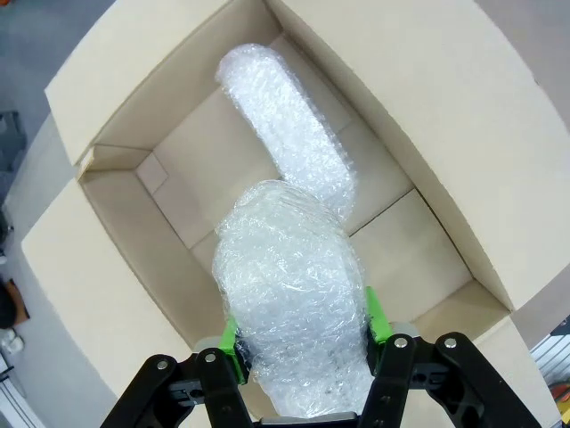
Question: Less than 0.13m between the lens and the point at (x=340, y=157)?
Answer: No

Question: what depth is the bubble-wrapped clock near (x=289, y=295) at
Measure in m.
Answer: 0.115m

Question: What distance is the open cardboard box near (x=427, y=117) from the camera at in m?
Answer: 0.204m

Question: I need the depth offset of the point at (x=543, y=358) relative to the point at (x=510, y=34), please. Measure in m.
Answer: 0.169m

Question: Depth reading at the point at (x=414, y=398) in m?
Answer: 0.241m

Question: When you look at this picture and think about how far things are from the camera, which would you say is nearer, the point at (x=502, y=273) or the point at (x=225, y=68)?
Answer: The point at (x=502, y=273)

